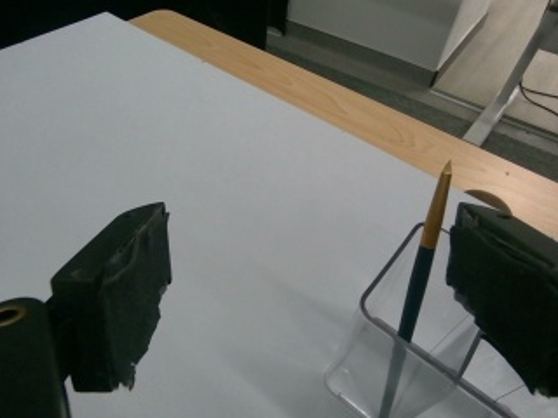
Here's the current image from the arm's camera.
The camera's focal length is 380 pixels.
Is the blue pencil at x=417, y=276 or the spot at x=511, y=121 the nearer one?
The blue pencil at x=417, y=276

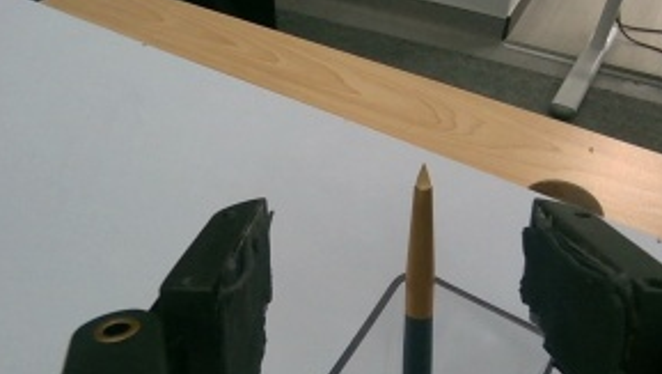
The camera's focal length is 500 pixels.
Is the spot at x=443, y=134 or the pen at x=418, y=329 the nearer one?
The pen at x=418, y=329

